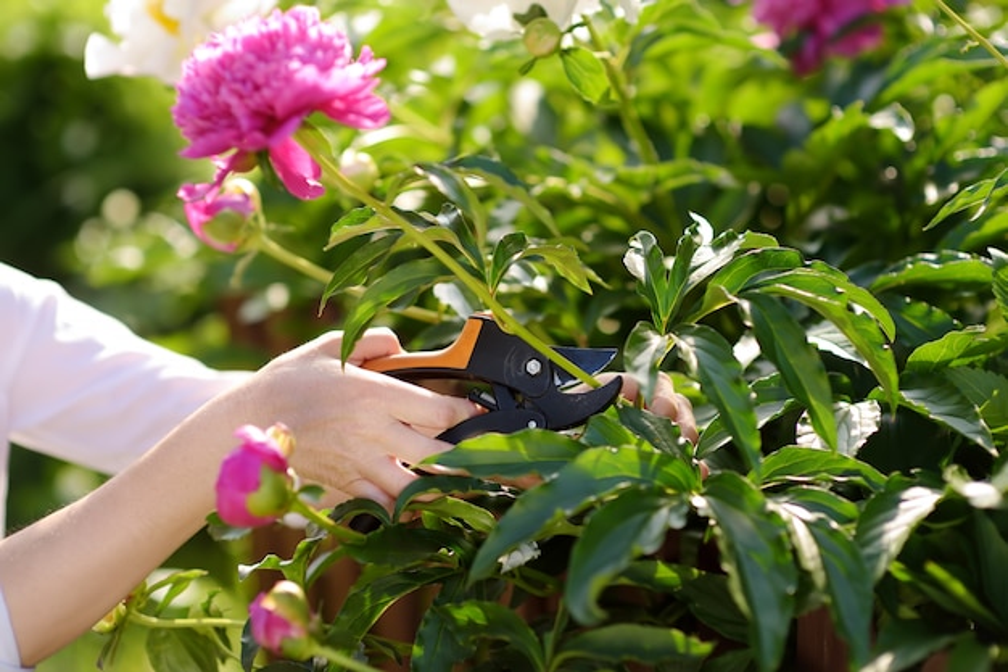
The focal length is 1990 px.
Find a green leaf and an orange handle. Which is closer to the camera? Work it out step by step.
Green leaf: at (578, 495), depth: about 95.7 cm
Orange handle: at (433, 356), depth: about 116.6 cm
Comparison: 95.7 < 116.6
Closer: green leaf
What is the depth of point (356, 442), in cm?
112.4
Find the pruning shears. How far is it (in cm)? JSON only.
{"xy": [509, 381], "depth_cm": 113.8}
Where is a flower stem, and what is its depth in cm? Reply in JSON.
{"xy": [442, 258], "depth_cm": 107.5}
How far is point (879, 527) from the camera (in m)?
0.960
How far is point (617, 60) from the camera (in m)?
1.408
